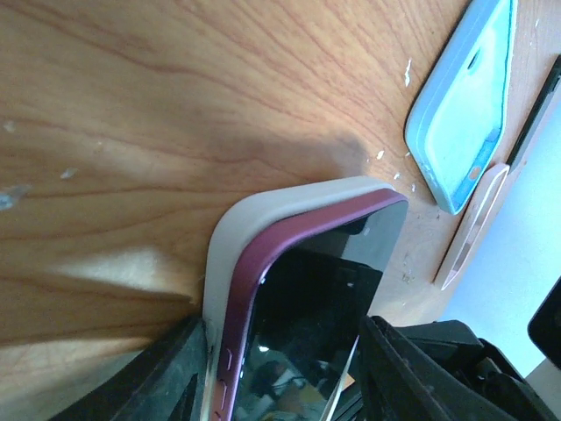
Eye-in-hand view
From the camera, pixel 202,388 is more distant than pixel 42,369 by 0.027 m.
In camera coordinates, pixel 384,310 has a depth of 0.275 m.
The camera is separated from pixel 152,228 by 0.072 m.
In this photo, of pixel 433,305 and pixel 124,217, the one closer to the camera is pixel 124,217.
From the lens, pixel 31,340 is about 0.062 m away.
